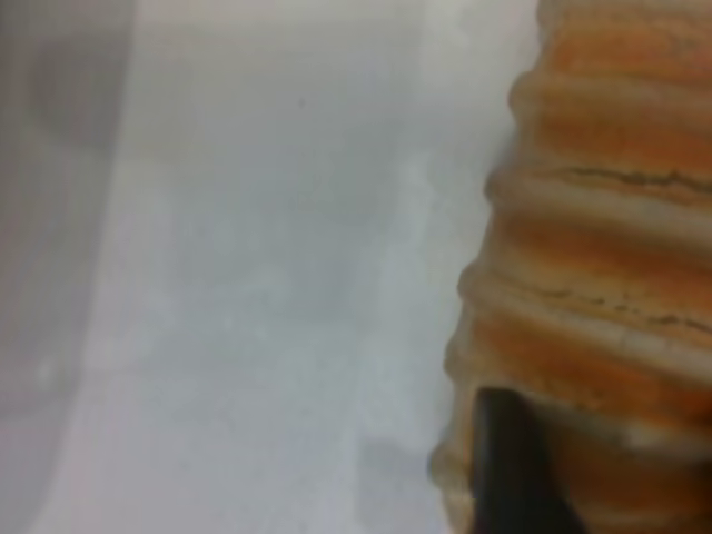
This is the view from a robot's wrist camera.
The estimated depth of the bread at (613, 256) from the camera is 11 cm.
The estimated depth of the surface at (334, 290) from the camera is 16 cm.
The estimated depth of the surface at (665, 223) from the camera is 11 cm.
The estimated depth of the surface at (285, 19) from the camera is 16 cm.
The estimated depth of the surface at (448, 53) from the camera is 15 cm.
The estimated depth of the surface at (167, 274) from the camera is 17 cm.
